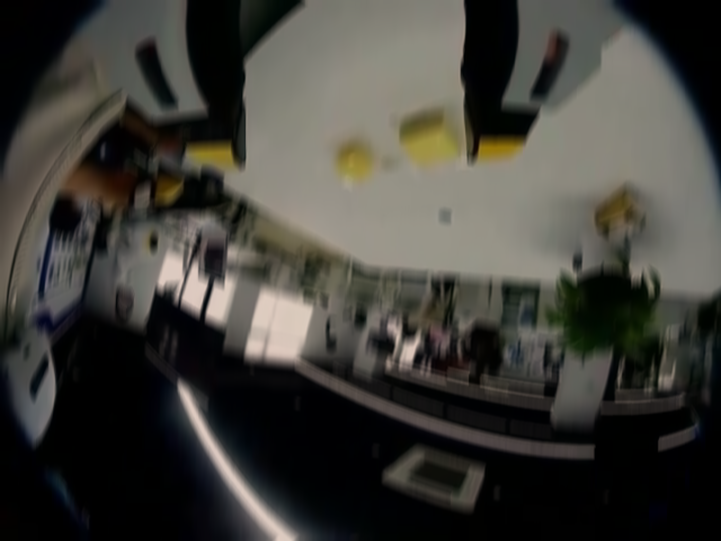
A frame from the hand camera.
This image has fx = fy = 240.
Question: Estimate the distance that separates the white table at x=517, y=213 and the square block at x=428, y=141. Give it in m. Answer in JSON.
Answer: {"result_m": 0.33}

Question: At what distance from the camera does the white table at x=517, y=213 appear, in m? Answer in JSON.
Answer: {"result_m": 0.48}

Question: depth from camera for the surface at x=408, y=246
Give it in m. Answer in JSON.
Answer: {"result_m": 0.92}

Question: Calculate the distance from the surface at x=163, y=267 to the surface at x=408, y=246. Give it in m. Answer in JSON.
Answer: {"result_m": 4.60}

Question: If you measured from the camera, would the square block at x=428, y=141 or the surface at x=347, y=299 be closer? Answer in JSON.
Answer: {"result": "square block at x=428, y=141"}

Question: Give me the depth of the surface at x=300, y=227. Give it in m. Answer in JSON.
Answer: {"result_m": 1.03}

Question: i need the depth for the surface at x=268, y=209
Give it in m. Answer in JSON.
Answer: {"result_m": 0.90}

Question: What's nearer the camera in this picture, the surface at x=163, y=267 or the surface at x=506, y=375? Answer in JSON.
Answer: {"result": "surface at x=163, y=267"}

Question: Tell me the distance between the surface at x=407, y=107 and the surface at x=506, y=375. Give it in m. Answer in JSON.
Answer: {"result_m": 6.84}

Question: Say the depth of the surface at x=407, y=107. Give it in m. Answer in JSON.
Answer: {"result_m": 0.31}

